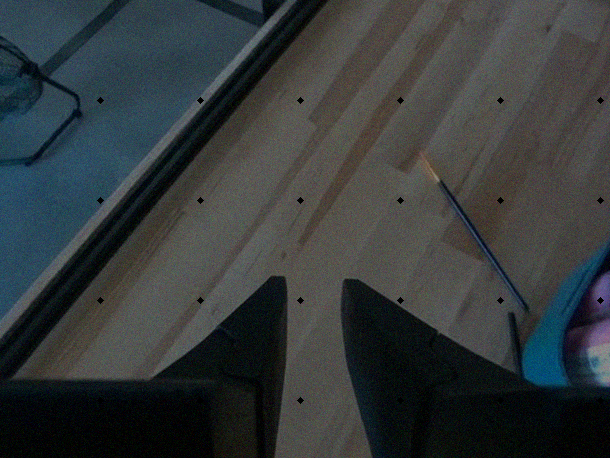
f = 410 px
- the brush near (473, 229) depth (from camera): 36.1 centimetres
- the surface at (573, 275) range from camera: 30.2 centimetres
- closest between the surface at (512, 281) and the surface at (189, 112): The surface at (512, 281)
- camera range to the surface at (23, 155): 143.2 centimetres
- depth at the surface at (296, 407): 30.7 centimetres
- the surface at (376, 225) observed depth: 36.7 centimetres
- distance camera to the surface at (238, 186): 38.4 centimetres
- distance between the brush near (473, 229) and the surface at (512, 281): 5.2 centimetres
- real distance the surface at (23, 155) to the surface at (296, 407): 157.3 centimetres
